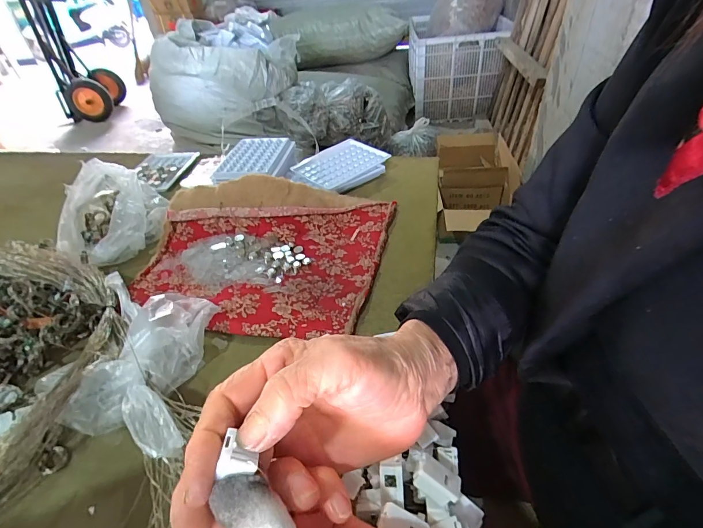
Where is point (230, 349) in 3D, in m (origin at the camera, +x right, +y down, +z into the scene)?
(-0.113, 0.079, 0.341)

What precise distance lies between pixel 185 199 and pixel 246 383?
14.49 inches

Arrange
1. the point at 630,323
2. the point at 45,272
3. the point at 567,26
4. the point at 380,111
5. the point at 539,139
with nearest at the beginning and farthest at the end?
the point at 630,323
the point at 45,272
the point at 567,26
the point at 539,139
the point at 380,111

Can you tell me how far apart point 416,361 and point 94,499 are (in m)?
0.247

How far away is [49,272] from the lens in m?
0.383

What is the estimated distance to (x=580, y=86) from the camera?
1.106 meters

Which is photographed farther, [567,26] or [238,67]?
[238,67]

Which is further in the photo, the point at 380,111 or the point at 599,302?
the point at 380,111

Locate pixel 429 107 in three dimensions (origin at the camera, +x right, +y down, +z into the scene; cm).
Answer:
(57.1, -114.4, 266.8)

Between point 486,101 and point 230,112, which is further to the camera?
point 486,101

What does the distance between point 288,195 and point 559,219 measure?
0.989 ft

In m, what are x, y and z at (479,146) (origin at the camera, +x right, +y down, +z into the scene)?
(0.610, -0.561, 1.745)

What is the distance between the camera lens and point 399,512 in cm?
20.4

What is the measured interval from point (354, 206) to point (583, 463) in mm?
347

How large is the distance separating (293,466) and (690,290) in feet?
0.668

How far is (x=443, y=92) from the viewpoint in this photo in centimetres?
258.9

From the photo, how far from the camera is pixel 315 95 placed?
1593 millimetres

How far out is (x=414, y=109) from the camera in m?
2.699

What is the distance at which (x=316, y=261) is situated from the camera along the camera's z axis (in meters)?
0.415

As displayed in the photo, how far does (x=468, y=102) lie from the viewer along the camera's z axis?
8.557 feet

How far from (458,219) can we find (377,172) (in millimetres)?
913

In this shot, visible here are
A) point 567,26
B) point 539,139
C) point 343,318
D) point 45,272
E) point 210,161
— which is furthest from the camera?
point 539,139

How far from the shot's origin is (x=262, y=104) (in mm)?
514
